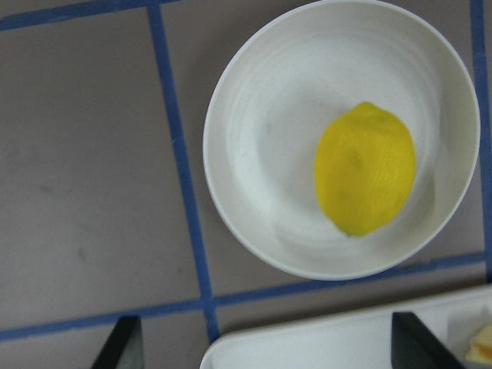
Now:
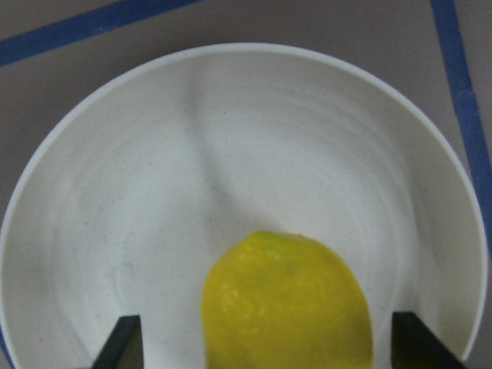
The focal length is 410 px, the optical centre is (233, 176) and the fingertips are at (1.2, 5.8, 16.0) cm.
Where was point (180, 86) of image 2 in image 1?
[324, 20]
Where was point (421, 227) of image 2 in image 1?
[443, 129]
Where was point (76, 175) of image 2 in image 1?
[253, 64]
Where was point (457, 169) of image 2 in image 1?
[471, 91]
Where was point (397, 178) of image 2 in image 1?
[434, 97]
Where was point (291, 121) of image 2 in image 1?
[379, 53]
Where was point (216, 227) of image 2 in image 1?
[324, 110]
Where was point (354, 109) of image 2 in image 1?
[418, 50]
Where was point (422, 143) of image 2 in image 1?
[453, 74]
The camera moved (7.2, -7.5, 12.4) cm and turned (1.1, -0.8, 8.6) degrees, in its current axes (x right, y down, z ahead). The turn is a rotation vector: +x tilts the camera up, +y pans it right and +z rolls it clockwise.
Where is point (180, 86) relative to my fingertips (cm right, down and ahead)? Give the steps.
Match in image 1: (324, 20)
Lens distortion: small
With the camera's turn undone = (324, 20) rotated by (-1.1, 0.8, -8.6) degrees = (306, 16)
Disparity in x = 306 - 180 = 126 px
Pixels from centre = 306 - 233 = 73 px
Depth = (focal length * move right - pixels from centre * move ahead) / disparity = (410 * 7.2 - 73 * 12.4) / 126 = (2952 - 905.2) / 126 = 2046.8 / 126 = 16.2 cm
Right of the camera = (x - centre x) * depth / focal length = (180 - 233) * 16.2 / 410 = -2.1 cm
Down from the camera = (y - centre y) * depth / focal length = (86 - 176) * 16.2 / 410 = -3.6 cm
Offset = (right, down, depth) - fingertips = (-2.1, -3.6, 16.2) - (1.2, 5.8, 16.0) = (-3.3, -9.4, 0.2) cm
Between the fingers? no
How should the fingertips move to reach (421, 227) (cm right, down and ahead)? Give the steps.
Match in image 1: (443, 129)
Lens distortion: small
With the camera's turn undone = (443, 129) rotated by (-1.1, 0.8, -8.6) degrees = (441, 105)
Disparity in y = 105 - 227 = -122 px
Pixels from centre = 105 - 176 = -71 px
Depth = (focal length * move down - pixels from centre * move ahead) / disparity = (410 * (-7.5) - (-71) * 12.4) / (-122) = (-3075 - (-880.4)) / (-122) = -2194.6 / (-122) = 18.0 cm
Right of the camera = (x - centre x) * depth / focal length = (421 - 233) * 18.0 / 410 = 8.3 cm
Down from the camera = (y - centre y) * depth / focal length = (227 - 176) * 18.0 / 410 = 2.2 cm
Offset = (right, down, depth) - fingertips = (8.3, 2.2, 18.0) - (1.2, 5.8, 16.0) = (7.1, -3.6, 2.0) cm
Between the fingers? no
